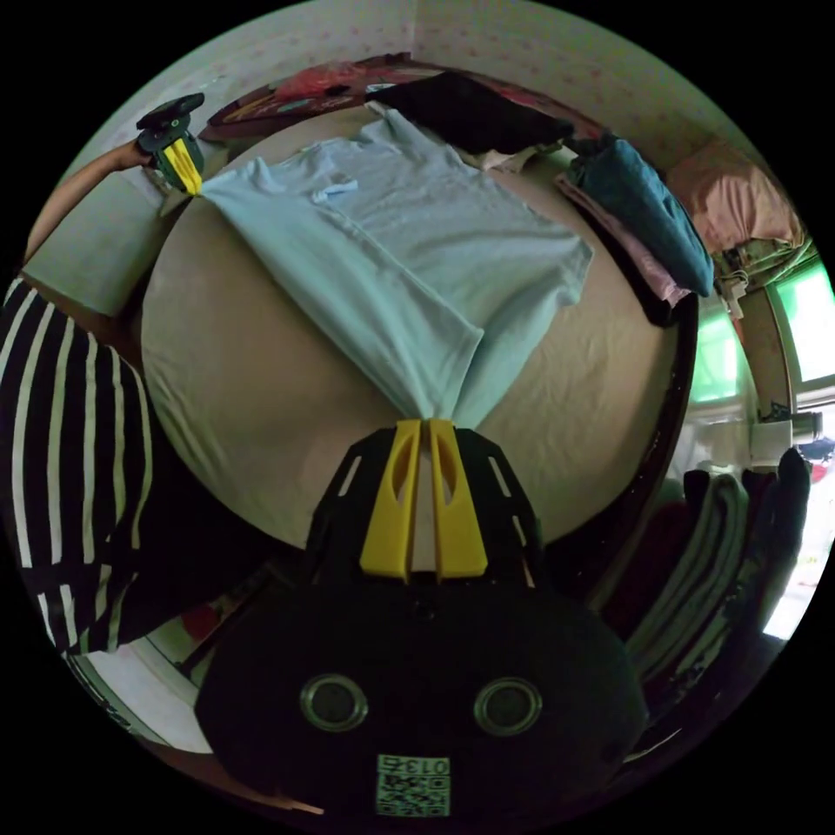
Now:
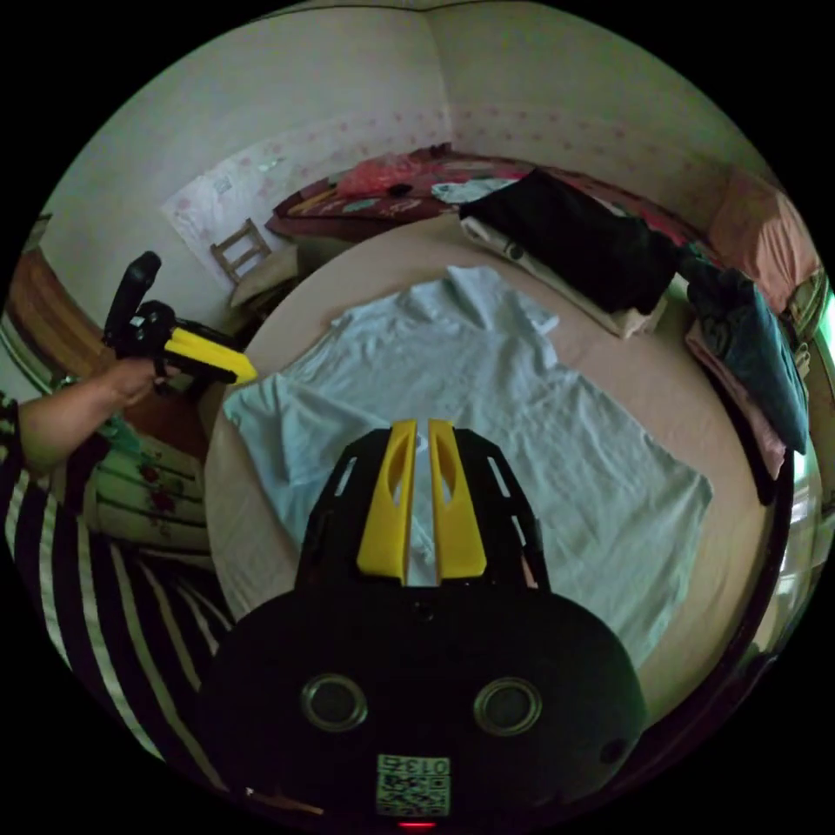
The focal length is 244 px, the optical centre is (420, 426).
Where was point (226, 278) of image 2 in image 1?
[156, 193]
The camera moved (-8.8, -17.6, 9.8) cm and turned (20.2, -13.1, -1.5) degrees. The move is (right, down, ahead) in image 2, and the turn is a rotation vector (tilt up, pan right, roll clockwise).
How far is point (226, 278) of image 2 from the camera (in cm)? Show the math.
Match in image 1: (156, 193)
Lens distortion: too large to triangulate
Depth by eye ≈ 109.6 cm
